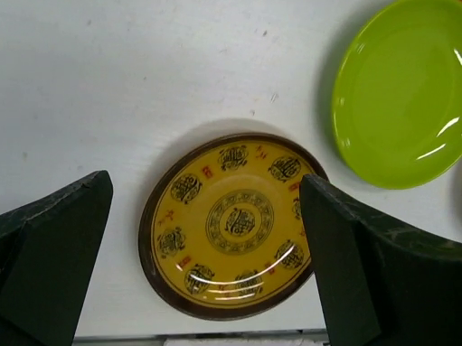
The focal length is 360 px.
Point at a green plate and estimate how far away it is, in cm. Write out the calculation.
Location: (415, 80)
Opposite edges: (367, 181), (458, 1)
Size in the image = sqrt((458 - 367)^2 + (181 - 1)^2) = 202 px
Actual size ≈ 14.9 cm
Depth = focal length * actual size / size in the image = 360 * 14.9 / 202 = 26.6 cm
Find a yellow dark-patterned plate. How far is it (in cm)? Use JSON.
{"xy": [224, 252], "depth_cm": 27.4}
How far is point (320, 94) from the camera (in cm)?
26.6
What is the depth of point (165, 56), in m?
0.23
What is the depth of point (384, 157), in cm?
28.9
